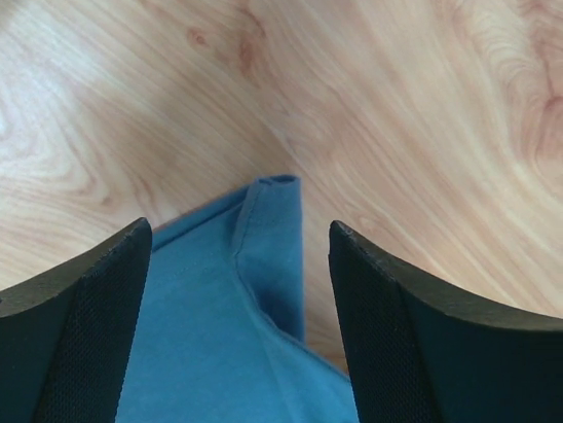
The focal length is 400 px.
[INFO] claw tip to the cloth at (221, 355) distance: 8cm
